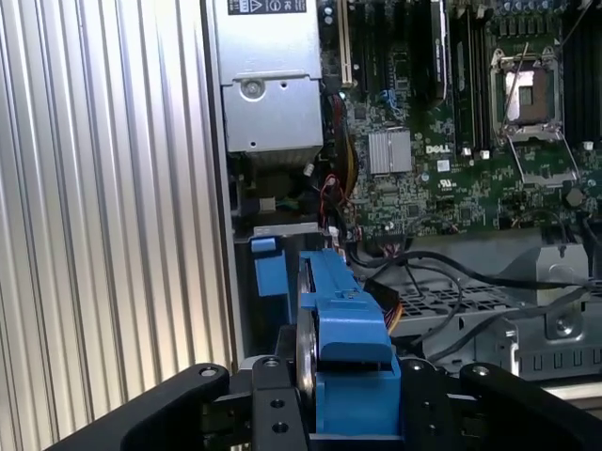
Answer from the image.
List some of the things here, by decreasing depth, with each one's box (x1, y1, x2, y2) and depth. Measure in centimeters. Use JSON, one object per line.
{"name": "black cable", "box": [386, 251, 592, 290], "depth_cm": 40.0}
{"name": "black cable", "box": [401, 213, 453, 250], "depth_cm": 39.9}
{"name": "black cable", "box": [347, 242, 393, 272], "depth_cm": 39.8}
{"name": "green motherboard", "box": [340, 0, 602, 238], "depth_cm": 39.6}
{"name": "CPU socket", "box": [490, 47, 578, 187], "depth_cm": 39.5}
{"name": "black cable", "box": [407, 265, 463, 348], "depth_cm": 33.4}
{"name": "black cable", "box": [427, 288, 588, 364], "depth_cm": 32.0}
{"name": "blue plastic latch", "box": [251, 238, 291, 321], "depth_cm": 25.5}
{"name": "blue plastic latch", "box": [300, 249, 393, 364], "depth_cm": 10.6}
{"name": "blue plastic latch", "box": [316, 357, 402, 436], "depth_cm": 10.1}

